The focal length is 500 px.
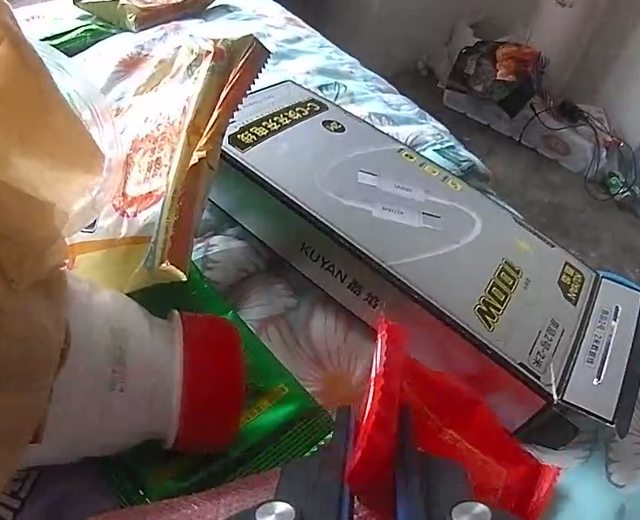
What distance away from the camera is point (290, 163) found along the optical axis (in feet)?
0.66

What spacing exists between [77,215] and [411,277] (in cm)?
11.4

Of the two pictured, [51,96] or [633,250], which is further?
[633,250]

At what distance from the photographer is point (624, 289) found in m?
0.20

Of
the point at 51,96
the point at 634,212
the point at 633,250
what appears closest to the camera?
the point at 51,96

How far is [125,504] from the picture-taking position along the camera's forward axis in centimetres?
11.7

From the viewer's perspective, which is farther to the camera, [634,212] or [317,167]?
[634,212]

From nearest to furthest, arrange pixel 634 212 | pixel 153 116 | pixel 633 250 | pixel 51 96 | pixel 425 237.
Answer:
pixel 51 96
pixel 153 116
pixel 425 237
pixel 633 250
pixel 634 212

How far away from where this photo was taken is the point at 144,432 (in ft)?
0.38

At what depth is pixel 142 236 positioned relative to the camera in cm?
13.4

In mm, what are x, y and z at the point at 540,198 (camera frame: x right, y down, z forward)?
(543, -161, 1152)

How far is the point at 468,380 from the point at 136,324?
0.396 ft

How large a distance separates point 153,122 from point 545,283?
0.534 ft

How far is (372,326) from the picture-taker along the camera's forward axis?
0.628 ft

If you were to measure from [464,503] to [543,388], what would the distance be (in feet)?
0.34

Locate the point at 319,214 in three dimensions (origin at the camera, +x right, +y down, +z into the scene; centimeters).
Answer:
(0.0, -1.7, 18.6)

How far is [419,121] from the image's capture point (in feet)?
0.95

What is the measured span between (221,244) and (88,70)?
16.9cm

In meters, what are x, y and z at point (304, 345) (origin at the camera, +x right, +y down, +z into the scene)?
(-0.006, 0.031, 0.184)

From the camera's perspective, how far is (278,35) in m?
0.33

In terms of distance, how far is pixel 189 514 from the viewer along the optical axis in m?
0.12

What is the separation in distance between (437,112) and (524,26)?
1.616ft

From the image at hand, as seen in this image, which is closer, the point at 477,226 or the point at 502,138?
the point at 477,226
